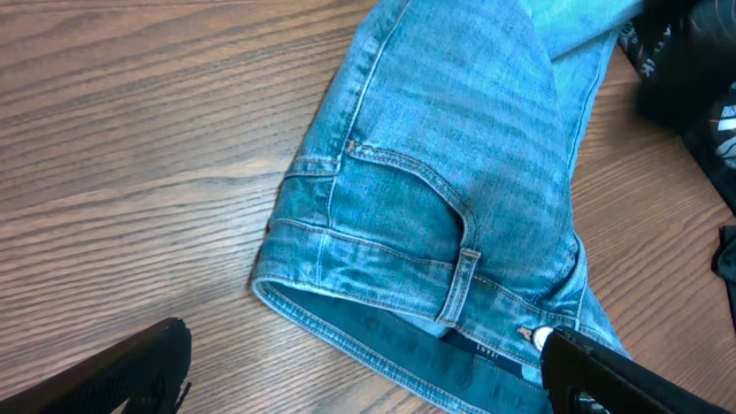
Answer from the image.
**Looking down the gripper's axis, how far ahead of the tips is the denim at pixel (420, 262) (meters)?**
0.126

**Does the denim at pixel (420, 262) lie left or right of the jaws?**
right

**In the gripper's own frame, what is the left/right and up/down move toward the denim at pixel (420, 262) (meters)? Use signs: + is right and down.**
[0.033, 0.063]

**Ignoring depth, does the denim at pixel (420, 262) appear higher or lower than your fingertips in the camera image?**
higher

